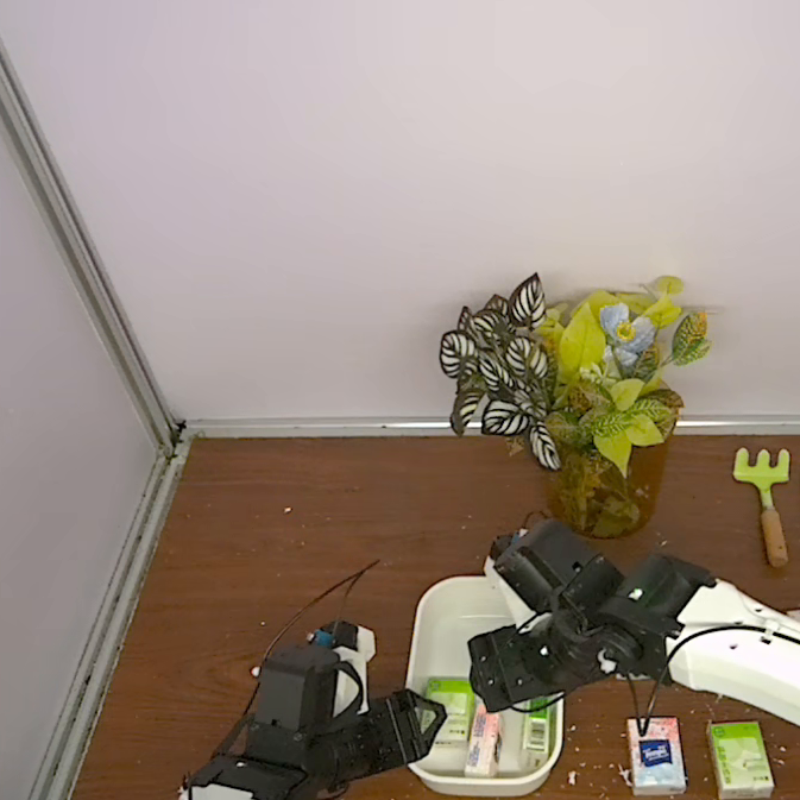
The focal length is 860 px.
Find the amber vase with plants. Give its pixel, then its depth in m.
(586, 377), 0.984 m
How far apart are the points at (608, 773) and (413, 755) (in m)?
0.235
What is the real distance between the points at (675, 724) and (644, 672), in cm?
34.9
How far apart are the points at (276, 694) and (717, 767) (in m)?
0.462
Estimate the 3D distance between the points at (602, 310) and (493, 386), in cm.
16.1
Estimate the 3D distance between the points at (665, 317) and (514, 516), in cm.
32.4
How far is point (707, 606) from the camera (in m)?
0.577
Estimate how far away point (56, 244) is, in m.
1.002
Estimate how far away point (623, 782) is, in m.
0.902
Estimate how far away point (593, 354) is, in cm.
98.9
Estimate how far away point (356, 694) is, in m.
0.752
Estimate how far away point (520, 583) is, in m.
0.655
